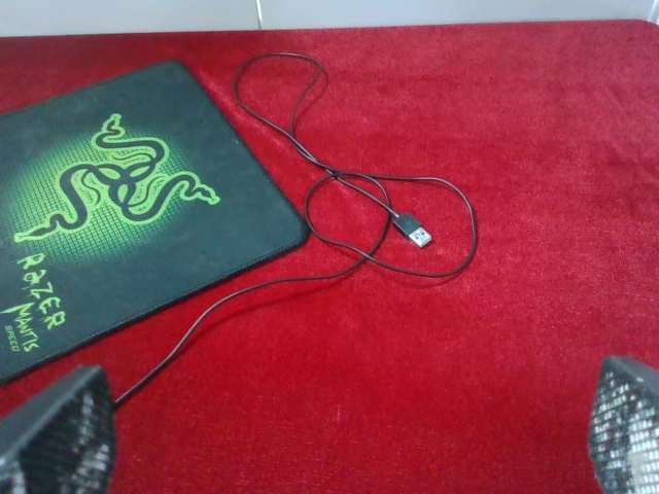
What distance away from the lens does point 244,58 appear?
62.1 centimetres

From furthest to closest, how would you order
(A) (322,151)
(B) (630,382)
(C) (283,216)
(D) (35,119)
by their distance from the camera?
(D) (35,119)
(A) (322,151)
(C) (283,216)
(B) (630,382)

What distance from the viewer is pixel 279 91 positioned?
0.585 m

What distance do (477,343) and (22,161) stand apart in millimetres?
403

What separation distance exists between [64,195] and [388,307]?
27.9 cm

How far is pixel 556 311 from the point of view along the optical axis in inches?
16.29

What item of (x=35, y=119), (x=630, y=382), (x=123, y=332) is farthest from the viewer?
(x=35, y=119)

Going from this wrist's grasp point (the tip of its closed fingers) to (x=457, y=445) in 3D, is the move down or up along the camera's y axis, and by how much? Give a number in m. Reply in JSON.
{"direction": "down", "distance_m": 0.081}

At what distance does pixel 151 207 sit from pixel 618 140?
38.4 cm

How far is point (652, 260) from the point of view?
1.432ft

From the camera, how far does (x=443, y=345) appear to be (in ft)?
1.318

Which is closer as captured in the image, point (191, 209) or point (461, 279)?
point (461, 279)

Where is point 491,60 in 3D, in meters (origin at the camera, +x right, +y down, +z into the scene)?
(0.157, -0.182, 0.598)

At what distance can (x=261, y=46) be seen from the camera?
63.3 centimetres

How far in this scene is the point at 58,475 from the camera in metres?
0.098

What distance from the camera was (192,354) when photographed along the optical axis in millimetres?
408

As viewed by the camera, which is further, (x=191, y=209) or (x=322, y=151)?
(x=322, y=151)

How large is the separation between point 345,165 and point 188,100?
0.170m

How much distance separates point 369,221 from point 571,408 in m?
0.191

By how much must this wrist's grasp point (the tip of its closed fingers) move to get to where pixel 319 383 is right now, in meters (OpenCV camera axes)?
(-0.010, 0.053, 0.270)

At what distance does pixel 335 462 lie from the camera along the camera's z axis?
1.177ft

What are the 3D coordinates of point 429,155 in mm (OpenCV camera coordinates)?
(85, -79, 517)

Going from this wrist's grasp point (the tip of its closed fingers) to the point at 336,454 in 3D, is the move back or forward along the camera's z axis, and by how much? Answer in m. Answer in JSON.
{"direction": "forward", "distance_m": 0.242}

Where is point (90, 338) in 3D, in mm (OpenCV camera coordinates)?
(-158, 58, 417)

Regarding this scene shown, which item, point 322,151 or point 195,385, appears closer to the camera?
point 195,385

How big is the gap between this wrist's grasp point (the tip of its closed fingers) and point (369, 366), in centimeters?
28.0

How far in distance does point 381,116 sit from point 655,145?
226 millimetres
